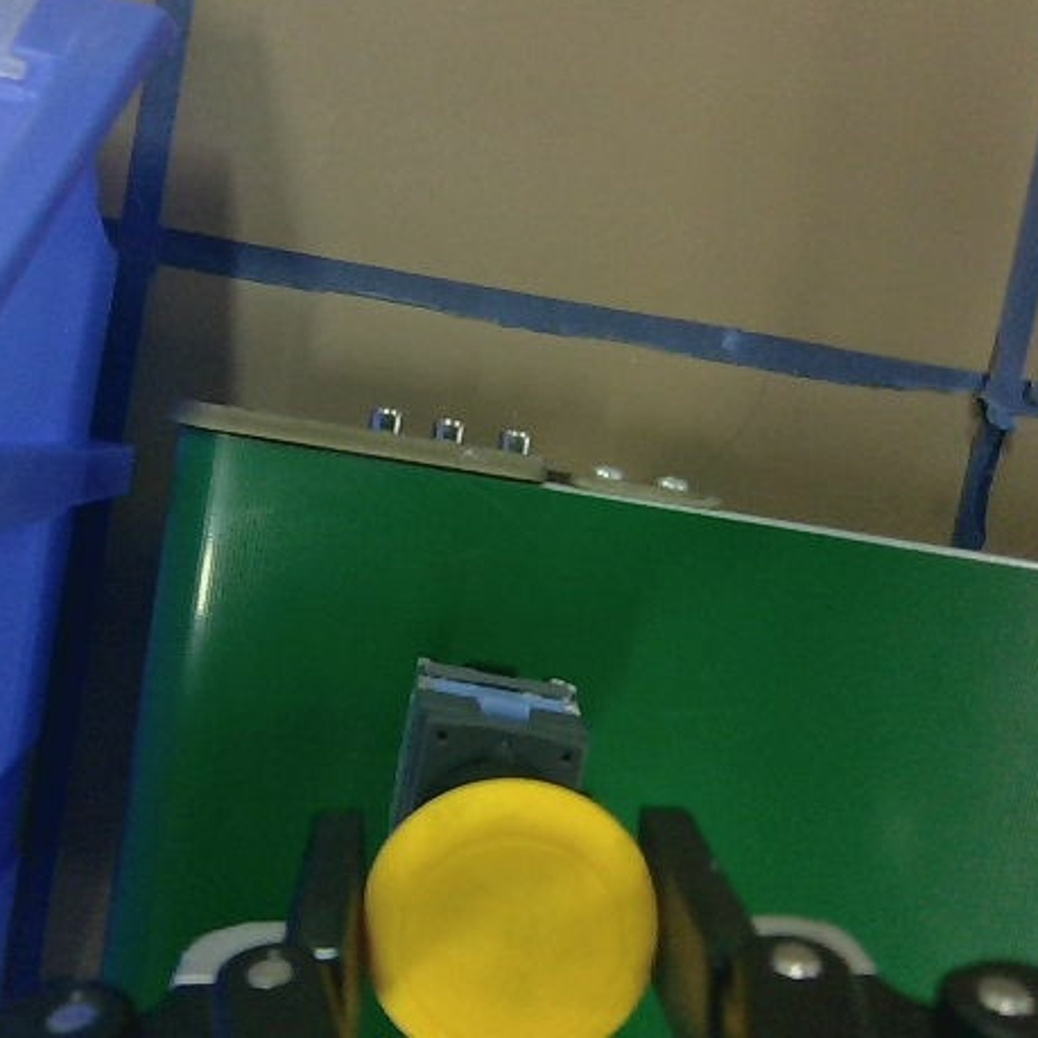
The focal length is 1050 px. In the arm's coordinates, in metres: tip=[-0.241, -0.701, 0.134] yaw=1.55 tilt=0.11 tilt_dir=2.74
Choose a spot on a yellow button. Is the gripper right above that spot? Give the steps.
Yellow button: pixel (509, 892)
Where the gripper would land: (499, 875)
Gap right in the image ≈ 0.000 m
Gap up in the image ≈ 0.003 m
Image right, in the arm's axes = (cos(yaw), sin(yaw)) = (cos(1.55), sin(1.55)) = (0.021, 1.000)
Image up, in the arm's axes = (-sin(yaw), cos(yaw)) = (-1.000, 0.021)
Move = gap right * image right + gap up * image up = 0.000 * (0.021, 1.000) + 0.003 * (-1.000, 0.021) = (-0.003, 0.000) m
Target = tip + move = (-0.241, -0.701) + (-0.003, 0.000) = (-0.244, -0.701) m
Distance to move = sqrt((-0.003)^2 + 0.000^2) = 0.003 m
Lined up (within 0.02 m)? 0.003 < 0.02, so yes
